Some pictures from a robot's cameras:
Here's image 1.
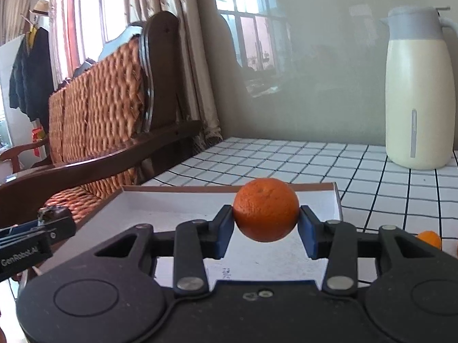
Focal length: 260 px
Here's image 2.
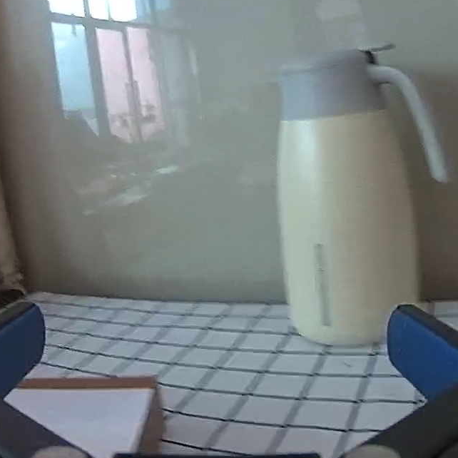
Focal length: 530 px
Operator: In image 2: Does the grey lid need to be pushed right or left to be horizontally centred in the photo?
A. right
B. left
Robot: B.
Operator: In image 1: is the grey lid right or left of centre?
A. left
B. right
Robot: B.
